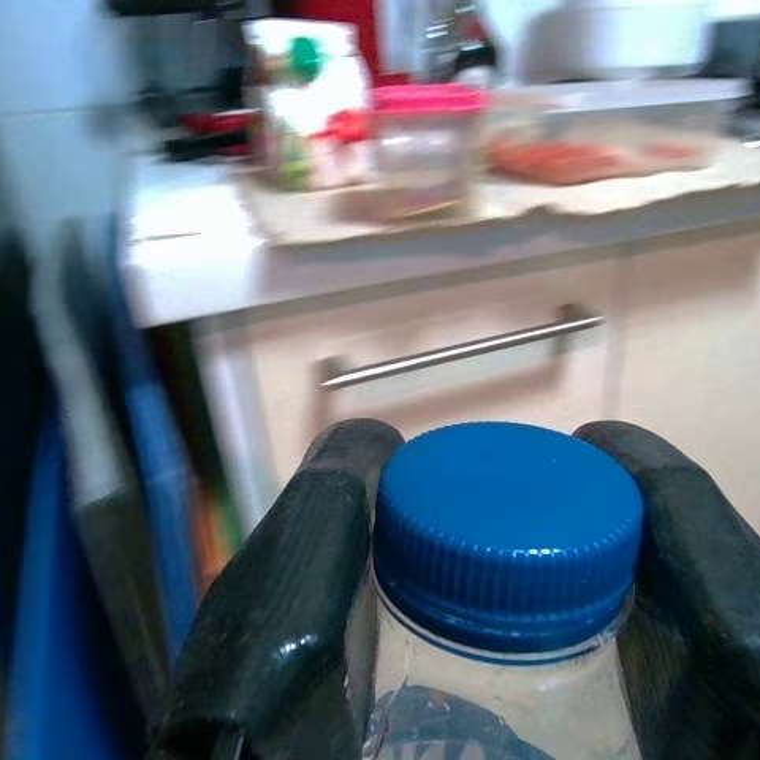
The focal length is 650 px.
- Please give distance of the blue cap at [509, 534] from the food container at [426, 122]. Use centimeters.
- 30.3cm
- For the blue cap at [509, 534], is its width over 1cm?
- yes
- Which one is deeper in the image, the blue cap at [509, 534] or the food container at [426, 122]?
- the food container
